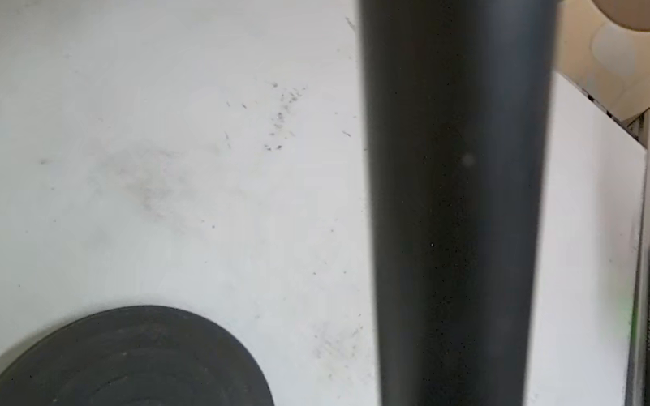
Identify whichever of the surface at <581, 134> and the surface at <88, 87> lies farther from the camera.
the surface at <581, 134>

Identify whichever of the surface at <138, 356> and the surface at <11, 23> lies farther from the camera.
the surface at <11, 23>

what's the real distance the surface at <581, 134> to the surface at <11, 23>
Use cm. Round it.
45 cm

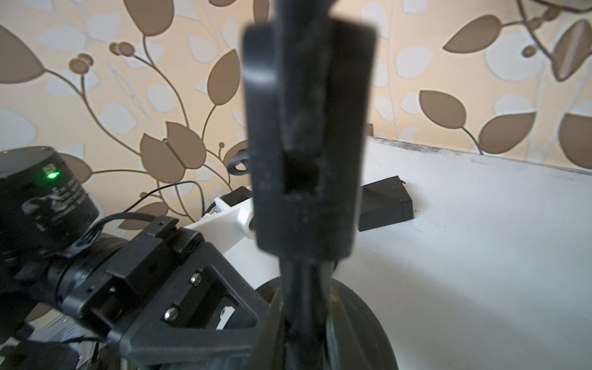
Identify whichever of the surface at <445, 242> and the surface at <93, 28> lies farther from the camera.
the surface at <93, 28>

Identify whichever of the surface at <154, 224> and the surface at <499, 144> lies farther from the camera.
the surface at <499, 144>

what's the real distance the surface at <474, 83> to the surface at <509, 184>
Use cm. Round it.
18 cm

